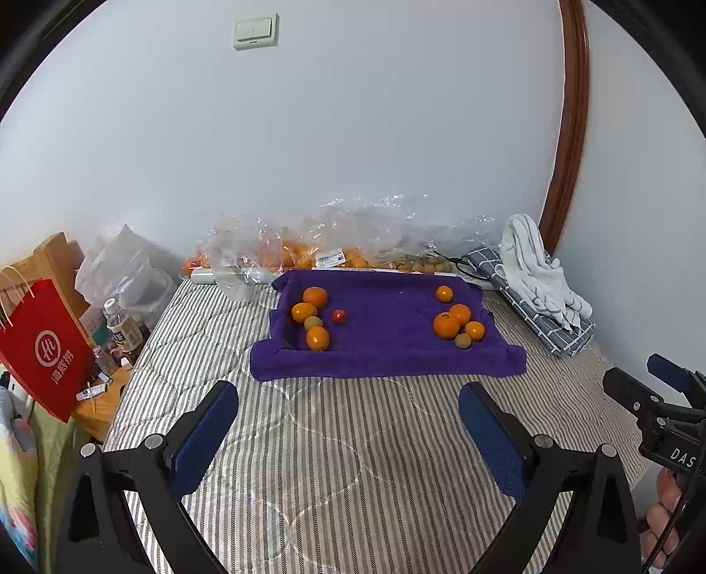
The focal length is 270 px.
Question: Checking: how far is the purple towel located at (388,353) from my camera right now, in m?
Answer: Roughly 0.331 m

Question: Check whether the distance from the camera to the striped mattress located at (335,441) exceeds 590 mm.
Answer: No

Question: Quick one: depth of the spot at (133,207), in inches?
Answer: Roughly 19.1 in

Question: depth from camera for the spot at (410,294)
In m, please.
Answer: Roughly 0.497 m

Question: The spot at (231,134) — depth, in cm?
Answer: Roughly 44.1 cm

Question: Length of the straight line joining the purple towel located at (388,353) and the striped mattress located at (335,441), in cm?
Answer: Roughly 12.6 cm

